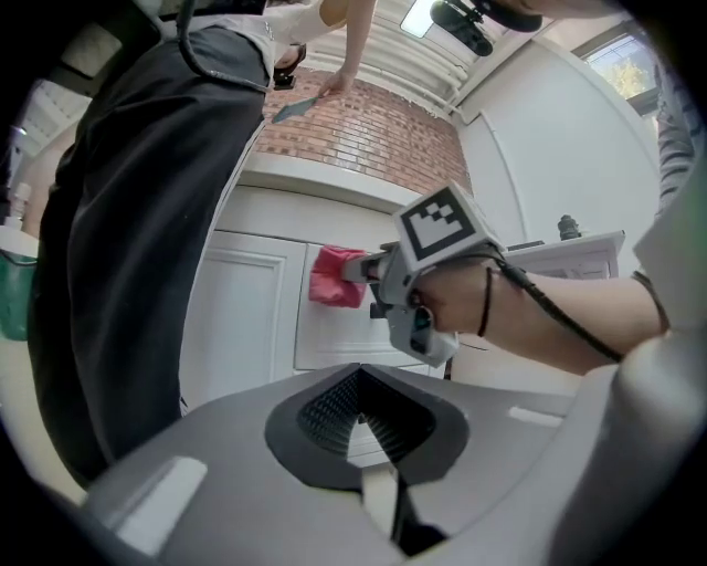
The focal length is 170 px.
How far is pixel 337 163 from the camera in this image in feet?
2.674

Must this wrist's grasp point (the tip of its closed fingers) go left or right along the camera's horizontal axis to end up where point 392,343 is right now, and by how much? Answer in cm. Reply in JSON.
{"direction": "right", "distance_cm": 3.2}

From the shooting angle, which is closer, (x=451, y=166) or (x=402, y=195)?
(x=402, y=195)

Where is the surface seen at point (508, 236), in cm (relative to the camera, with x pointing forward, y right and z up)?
(90.3, 106.8, 32.1)

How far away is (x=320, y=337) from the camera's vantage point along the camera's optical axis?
0.275m

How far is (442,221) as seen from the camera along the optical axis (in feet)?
0.404

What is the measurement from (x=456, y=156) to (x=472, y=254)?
1719 millimetres

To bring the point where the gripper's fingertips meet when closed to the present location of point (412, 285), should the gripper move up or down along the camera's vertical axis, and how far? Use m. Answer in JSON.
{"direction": "up", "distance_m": 0.050}

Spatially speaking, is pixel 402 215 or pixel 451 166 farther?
pixel 451 166

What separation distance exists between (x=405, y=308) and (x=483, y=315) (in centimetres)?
7.3

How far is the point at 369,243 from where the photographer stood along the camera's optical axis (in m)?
0.313

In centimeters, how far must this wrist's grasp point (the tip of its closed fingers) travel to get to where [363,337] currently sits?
19.8

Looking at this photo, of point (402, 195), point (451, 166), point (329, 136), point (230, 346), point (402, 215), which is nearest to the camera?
point (402, 215)

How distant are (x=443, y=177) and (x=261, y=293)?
1418 millimetres

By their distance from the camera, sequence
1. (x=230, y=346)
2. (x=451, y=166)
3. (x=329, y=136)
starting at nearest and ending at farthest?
(x=230, y=346)
(x=329, y=136)
(x=451, y=166)

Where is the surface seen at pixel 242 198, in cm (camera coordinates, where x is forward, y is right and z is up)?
(24.7, -20.4, 15.0)

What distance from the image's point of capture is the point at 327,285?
24.1 centimetres

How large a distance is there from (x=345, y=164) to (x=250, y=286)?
898 mm

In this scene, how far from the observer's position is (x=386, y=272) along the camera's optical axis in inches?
6.35

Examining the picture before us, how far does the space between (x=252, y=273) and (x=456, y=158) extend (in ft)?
5.832

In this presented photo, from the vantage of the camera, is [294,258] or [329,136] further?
[329,136]

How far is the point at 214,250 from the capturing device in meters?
0.230

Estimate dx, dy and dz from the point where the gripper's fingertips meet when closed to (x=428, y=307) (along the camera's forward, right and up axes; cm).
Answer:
(5.0, 6.5, 2.7)

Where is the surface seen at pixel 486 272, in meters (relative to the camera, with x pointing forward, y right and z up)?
(0.125, 0.115, 0.008)

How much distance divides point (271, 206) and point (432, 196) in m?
0.261

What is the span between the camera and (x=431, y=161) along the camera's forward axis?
1041 millimetres

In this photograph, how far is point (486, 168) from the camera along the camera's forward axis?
102.6 centimetres
